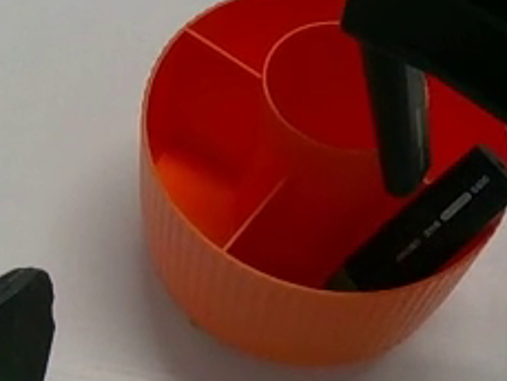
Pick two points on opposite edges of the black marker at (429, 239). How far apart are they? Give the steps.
Physical size ≈ 2.6 cm
Edges: (401, 208), (448, 261)
Size in the image = √((448 - 401)² + (261 - 208)²) = 71 px
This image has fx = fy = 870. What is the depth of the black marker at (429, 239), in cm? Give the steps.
Depth = focal length × physical size / size in the image = 870 × 2.6 / 71 = 31.9 cm
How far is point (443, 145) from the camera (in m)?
0.359
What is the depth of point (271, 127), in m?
0.317
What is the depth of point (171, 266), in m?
0.351
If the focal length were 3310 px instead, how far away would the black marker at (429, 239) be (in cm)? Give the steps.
Depth = focal length × physical size / size in the image = 3310 × 2.6 / 71 = 121.2 cm
